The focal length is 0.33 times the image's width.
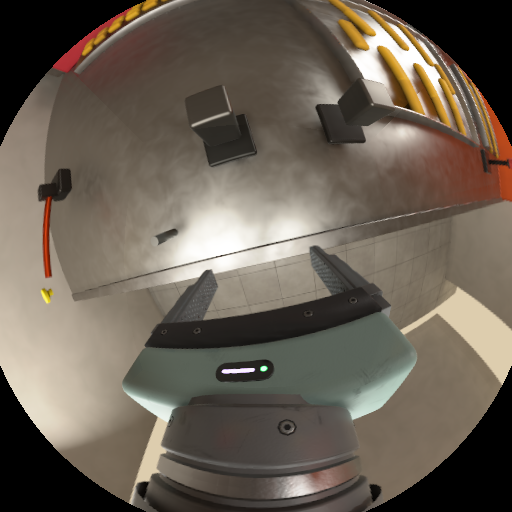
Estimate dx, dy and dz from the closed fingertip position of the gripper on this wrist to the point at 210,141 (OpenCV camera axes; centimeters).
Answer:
(-7.3, -18.2, 1.6)

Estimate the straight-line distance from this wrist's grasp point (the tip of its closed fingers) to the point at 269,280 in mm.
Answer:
1166

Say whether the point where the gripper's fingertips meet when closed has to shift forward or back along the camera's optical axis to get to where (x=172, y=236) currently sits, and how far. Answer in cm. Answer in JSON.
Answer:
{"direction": "forward", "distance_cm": 14.9}

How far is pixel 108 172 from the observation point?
30.4cm

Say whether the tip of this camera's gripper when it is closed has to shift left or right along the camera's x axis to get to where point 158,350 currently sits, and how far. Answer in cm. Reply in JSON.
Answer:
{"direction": "left", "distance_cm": 5.0}

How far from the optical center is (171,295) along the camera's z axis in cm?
142.1

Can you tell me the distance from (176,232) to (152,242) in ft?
0.259

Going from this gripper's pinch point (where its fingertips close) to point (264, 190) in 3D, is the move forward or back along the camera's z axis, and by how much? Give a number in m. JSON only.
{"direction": "forward", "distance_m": 0.140}

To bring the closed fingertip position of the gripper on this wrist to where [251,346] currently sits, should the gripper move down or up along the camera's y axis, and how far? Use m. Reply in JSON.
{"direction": "down", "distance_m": 0.019}

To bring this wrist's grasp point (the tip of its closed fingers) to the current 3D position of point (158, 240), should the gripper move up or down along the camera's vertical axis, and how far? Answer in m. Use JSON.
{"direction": "up", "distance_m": 0.042}

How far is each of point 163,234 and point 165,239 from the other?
0.011m

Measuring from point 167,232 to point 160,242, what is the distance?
3.9 cm

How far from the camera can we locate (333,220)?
33.9 cm

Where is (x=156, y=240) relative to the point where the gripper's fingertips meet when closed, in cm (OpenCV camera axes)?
(-19.4, -4.3, 9.2)

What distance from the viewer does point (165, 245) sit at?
369 millimetres

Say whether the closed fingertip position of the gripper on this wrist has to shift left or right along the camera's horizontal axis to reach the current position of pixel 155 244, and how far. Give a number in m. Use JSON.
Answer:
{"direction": "left", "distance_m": 0.198}

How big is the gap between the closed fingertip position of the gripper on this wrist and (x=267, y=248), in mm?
175

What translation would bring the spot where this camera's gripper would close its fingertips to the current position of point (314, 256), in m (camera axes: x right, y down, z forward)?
(0.051, -0.013, -0.028)

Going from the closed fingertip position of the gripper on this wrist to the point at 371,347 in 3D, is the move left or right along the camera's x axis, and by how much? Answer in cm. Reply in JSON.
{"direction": "right", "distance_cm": 2.9}

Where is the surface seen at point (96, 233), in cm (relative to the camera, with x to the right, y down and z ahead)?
(-51.4, -7.2, 36.3)
